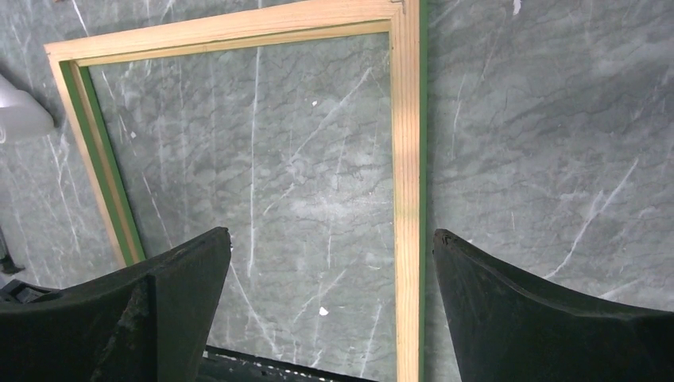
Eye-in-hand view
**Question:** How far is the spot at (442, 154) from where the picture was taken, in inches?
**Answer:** 8.4 in

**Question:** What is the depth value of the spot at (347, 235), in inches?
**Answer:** 10.5 in

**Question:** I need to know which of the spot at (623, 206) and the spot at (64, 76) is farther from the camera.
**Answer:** the spot at (64, 76)

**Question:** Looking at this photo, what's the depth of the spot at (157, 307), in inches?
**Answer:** 3.6 in

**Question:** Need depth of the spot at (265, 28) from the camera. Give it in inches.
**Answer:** 8.3 in

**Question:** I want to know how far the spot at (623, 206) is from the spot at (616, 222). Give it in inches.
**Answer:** 0.4 in

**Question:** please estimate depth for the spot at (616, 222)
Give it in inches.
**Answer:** 7.4 in

